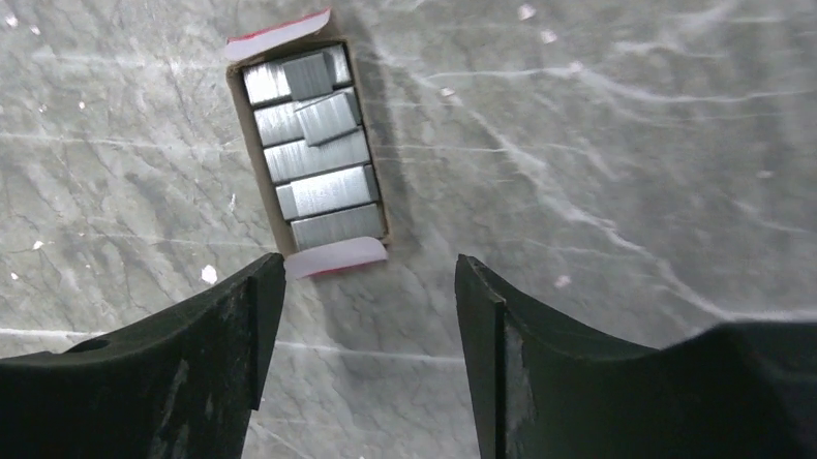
Input: Say whether the arm needs to shift left or right to align with the small red-and-white cardboard box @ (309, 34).
Output: left
Input: How far forward of the tool tip is the small red-and-white cardboard box, along the tool axis? Use inches.
Output: about 1.8 inches
